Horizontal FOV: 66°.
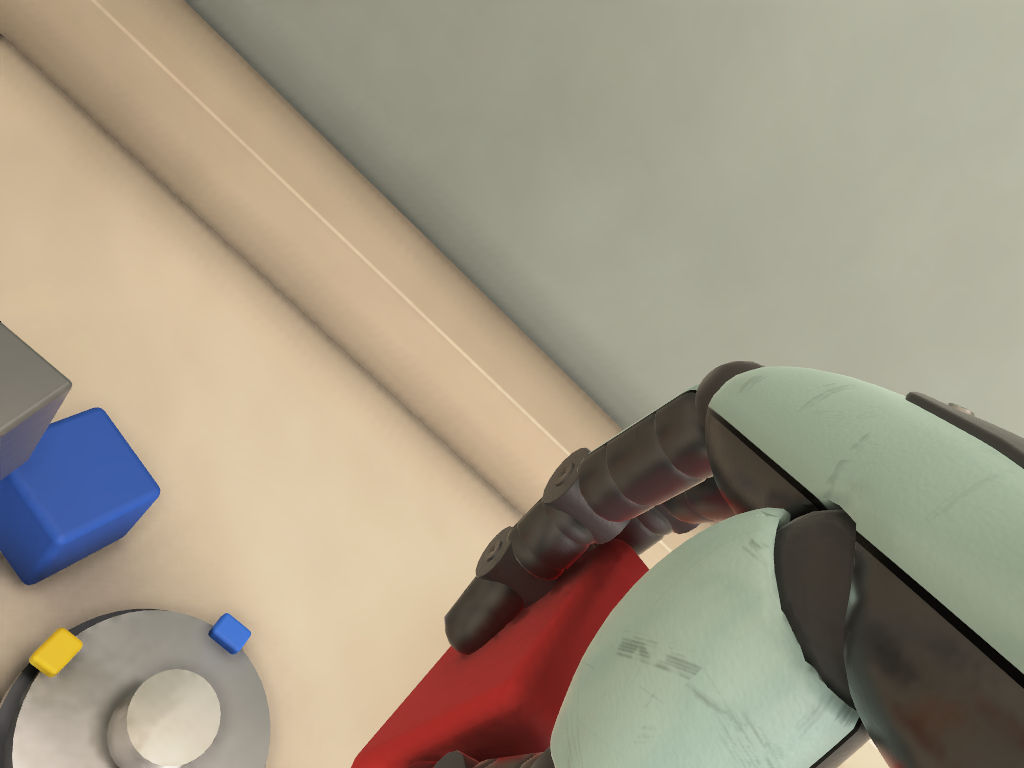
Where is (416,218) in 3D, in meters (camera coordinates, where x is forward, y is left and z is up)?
(0.546, 0.066, 0.115)

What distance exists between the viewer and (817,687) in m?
0.071

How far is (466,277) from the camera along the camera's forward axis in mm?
558

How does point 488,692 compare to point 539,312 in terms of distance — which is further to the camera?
point 539,312

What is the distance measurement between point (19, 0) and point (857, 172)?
505mm

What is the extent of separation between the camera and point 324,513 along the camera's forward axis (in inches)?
18.10

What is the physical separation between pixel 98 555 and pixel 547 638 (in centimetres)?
31.2

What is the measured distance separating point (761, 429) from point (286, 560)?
377mm

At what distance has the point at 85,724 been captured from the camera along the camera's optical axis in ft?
1.001

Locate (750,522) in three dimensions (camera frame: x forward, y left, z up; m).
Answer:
(0.080, -0.024, -0.014)

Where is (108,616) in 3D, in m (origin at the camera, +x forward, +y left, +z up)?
(0.342, 0.176, -0.101)

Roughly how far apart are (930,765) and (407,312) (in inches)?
18.32

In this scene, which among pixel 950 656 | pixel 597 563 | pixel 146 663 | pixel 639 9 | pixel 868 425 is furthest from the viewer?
pixel 639 9

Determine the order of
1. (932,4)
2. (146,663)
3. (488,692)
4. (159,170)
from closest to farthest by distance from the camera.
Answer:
(488,692) < (146,663) < (932,4) < (159,170)

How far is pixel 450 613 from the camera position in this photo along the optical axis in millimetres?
152

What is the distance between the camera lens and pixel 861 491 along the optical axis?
0.245 ft

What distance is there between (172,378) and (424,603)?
19.5 centimetres

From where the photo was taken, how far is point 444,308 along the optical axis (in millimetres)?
522

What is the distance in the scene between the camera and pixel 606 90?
462mm

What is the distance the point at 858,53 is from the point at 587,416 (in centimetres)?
27.9

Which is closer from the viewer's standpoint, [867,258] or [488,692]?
[488,692]

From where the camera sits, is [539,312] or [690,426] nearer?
[690,426]

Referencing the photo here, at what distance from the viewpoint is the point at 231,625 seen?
357mm
